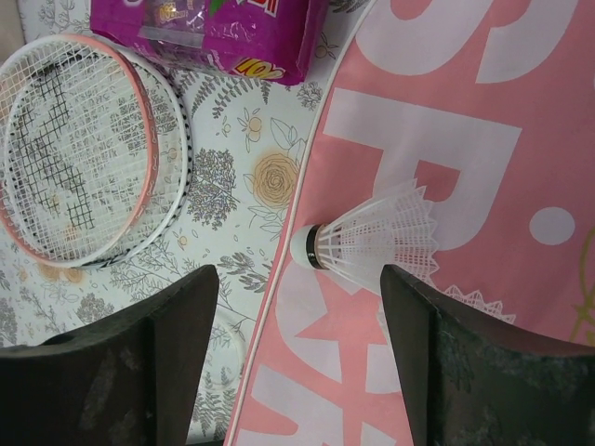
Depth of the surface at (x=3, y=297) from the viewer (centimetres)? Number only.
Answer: 42.9
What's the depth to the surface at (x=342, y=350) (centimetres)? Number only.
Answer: 23.1
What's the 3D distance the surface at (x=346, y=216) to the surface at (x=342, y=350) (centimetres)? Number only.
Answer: 8.8
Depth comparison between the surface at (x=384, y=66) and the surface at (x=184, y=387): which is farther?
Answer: surface at (x=384, y=66)
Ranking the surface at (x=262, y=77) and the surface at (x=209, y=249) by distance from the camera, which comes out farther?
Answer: surface at (x=209, y=249)
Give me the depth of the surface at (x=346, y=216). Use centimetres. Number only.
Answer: 20.8
